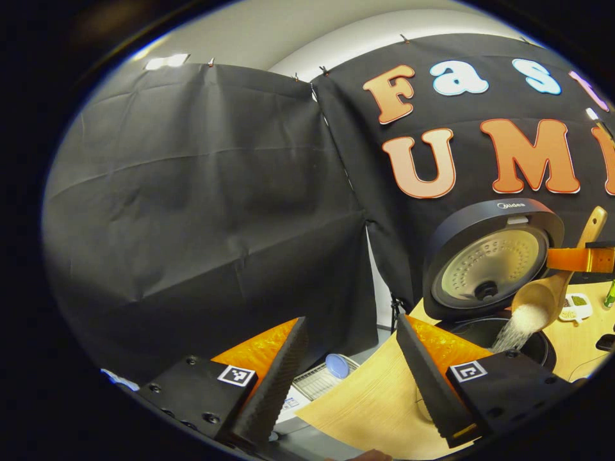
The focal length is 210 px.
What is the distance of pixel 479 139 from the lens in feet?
1.578

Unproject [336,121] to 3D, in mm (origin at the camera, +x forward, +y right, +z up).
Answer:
(993, 135, 691)

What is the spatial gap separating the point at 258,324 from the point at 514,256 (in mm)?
732

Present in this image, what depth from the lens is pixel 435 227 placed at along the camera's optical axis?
2.551 ft

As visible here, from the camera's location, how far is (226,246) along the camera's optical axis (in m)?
0.573

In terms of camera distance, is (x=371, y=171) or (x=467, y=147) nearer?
(x=467, y=147)

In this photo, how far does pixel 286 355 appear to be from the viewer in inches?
3.72

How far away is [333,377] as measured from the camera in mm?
1115

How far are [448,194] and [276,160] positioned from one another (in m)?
0.707

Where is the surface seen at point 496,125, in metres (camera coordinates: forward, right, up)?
(0.397, 0.643, 0.448)

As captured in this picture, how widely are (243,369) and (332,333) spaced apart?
1112 millimetres

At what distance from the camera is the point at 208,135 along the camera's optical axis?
1.844 ft

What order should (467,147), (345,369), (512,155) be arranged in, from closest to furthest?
(512,155), (467,147), (345,369)

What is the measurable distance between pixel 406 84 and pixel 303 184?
726 mm

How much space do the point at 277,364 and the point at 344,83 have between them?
1.336 metres

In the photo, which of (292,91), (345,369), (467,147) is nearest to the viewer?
(467,147)

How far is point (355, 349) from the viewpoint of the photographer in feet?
4.079

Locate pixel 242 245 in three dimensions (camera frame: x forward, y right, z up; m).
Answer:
(0.609, -0.202, -0.051)

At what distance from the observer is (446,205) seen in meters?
0.698

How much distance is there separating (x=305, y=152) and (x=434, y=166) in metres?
0.566

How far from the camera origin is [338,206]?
0.962 meters

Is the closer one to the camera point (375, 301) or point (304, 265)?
point (304, 265)

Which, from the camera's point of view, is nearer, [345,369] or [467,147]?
[467,147]
